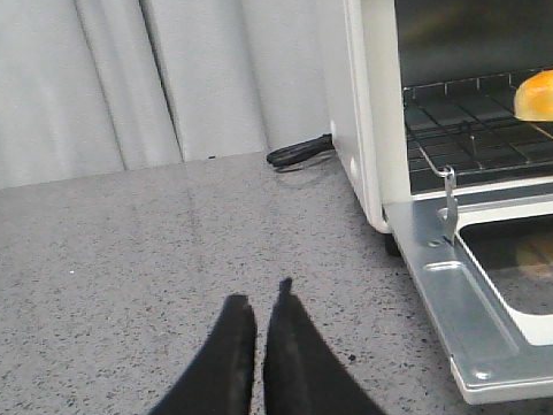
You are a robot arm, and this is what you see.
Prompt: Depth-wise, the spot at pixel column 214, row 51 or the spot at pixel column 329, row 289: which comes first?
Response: the spot at pixel column 329, row 289

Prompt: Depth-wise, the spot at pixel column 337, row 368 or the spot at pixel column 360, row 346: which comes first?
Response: the spot at pixel column 337, row 368

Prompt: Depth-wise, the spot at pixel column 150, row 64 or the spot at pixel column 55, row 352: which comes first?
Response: the spot at pixel column 55, row 352

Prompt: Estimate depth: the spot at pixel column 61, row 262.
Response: approximately 454 mm

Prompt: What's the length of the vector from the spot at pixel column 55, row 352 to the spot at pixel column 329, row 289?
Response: approximately 165 mm

